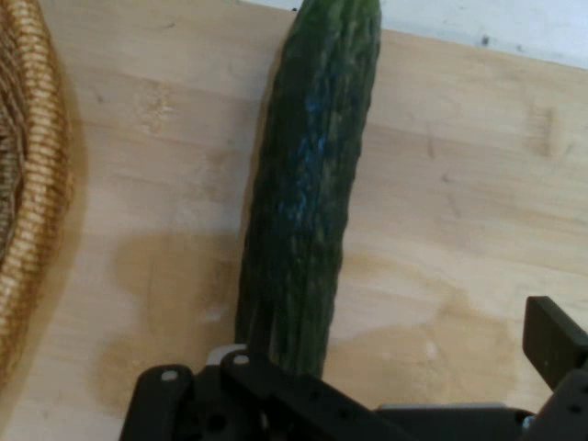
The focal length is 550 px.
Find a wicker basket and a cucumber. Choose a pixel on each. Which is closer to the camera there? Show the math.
Wicker basket: at (33, 128), depth ≈ 16.9 cm
Cucumber: at (323, 83), depth ≈ 20.5 cm
Comparison: 16.9 < 20.5
Closer: wicker basket
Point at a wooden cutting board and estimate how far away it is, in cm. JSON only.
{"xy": [469, 224], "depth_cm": 24.7}
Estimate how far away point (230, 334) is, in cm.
23.8
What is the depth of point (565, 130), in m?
0.254
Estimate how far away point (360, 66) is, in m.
0.213
